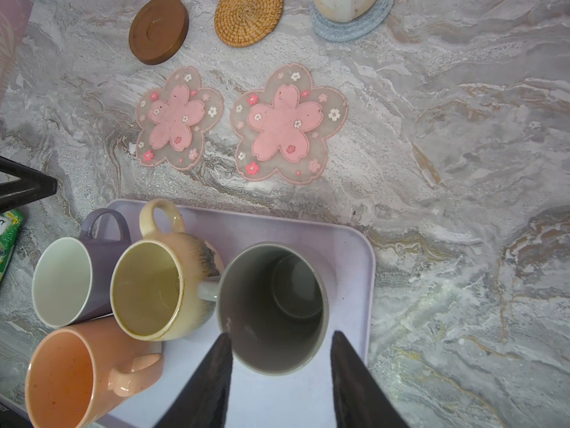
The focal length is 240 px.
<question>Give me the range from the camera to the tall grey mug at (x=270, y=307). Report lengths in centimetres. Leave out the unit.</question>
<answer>25.6</answer>
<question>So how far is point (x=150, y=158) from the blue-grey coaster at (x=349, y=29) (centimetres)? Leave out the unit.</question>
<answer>31.8</answer>
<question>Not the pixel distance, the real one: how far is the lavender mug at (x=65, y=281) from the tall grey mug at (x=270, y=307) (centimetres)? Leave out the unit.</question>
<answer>23.9</answer>
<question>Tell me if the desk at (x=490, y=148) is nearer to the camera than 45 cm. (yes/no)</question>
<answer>Yes.</answer>
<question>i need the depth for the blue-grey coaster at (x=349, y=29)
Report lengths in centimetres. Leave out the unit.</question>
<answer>29.7</answer>
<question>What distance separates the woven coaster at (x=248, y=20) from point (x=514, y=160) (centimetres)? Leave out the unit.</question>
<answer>36.3</answer>
